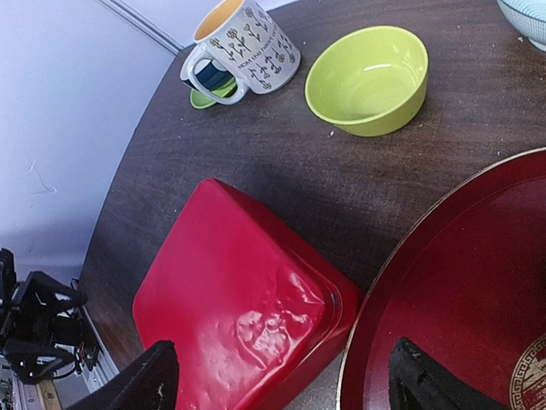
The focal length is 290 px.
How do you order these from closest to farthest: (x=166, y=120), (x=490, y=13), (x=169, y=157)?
(x=490, y=13) < (x=169, y=157) < (x=166, y=120)

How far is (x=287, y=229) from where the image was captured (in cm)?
25.4

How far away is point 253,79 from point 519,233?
1.057 feet

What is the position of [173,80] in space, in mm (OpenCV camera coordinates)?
(-250, -295, 627)

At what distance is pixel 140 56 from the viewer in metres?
0.681

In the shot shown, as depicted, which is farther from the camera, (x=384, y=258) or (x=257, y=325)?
(x=384, y=258)

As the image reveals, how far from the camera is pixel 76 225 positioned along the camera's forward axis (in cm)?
62.2

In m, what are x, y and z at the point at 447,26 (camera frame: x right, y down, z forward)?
(0.184, -0.190, 0.235)

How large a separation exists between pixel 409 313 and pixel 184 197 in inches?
12.91

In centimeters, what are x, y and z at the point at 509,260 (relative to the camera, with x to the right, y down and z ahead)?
(15.4, 3.8, 14.6)

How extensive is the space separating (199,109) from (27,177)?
48.1 cm

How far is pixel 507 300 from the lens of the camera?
13.9 centimetres

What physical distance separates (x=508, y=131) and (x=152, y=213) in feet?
1.583

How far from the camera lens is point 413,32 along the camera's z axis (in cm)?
26.0

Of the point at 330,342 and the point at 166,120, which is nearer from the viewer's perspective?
the point at 330,342

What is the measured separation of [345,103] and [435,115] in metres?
0.088

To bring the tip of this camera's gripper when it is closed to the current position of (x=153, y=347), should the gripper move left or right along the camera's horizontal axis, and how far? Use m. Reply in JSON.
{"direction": "left", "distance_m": 0.043}

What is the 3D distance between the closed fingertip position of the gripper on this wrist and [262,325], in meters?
0.079

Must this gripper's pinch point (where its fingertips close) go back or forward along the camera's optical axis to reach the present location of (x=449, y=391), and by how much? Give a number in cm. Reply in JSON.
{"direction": "back", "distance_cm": 3.8}

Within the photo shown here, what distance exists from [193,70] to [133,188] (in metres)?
0.326

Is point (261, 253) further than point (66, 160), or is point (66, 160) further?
point (66, 160)

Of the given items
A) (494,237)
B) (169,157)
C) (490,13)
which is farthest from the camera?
(169,157)

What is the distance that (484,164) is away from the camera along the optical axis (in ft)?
0.593

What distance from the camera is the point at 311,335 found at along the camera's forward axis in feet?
0.491

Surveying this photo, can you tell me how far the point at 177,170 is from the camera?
444mm

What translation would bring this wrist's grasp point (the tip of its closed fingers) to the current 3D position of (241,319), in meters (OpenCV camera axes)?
(-0.025, 0.022, 0.088)

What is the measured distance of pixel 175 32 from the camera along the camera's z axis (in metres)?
0.669
